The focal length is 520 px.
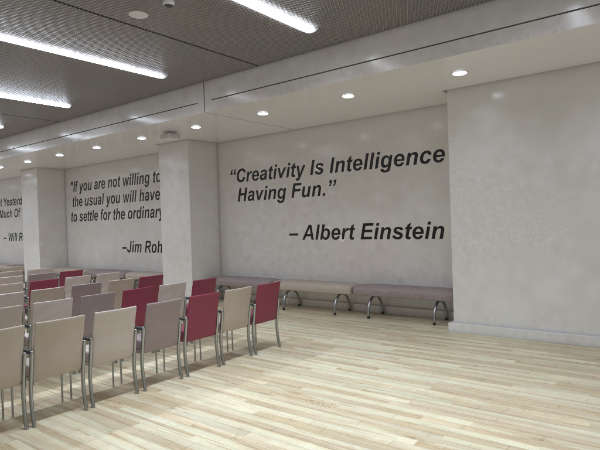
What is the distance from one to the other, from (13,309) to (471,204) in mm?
5885

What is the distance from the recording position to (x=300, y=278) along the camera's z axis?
10385 mm

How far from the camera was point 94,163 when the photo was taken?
14616mm

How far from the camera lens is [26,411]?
439cm

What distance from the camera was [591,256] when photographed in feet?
21.2

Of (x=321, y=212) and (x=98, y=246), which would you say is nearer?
(x=321, y=212)

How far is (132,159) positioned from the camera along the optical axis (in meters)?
13.7

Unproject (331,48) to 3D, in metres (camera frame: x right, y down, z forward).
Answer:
(0.43, -2.35, 6.93)

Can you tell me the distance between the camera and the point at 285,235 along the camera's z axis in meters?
10.6

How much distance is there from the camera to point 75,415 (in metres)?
4.65

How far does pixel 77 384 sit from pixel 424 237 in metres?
5.69

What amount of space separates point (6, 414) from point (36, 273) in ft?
20.8

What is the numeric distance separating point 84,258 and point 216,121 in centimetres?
827

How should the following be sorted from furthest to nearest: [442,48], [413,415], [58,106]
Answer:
1. [58,106]
2. [442,48]
3. [413,415]

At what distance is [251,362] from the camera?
6238mm

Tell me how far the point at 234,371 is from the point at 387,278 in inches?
161

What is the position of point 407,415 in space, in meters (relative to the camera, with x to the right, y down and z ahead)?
(0.91, 1.61, 4.41)

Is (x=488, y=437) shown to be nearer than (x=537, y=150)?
Yes

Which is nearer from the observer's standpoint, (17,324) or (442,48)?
(17,324)

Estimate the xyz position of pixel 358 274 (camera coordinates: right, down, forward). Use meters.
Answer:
(1.08, 0.90, 9.54)

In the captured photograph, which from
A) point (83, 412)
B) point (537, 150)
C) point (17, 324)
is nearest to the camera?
point (83, 412)

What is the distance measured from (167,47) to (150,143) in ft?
16.4

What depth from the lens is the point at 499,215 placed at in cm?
714
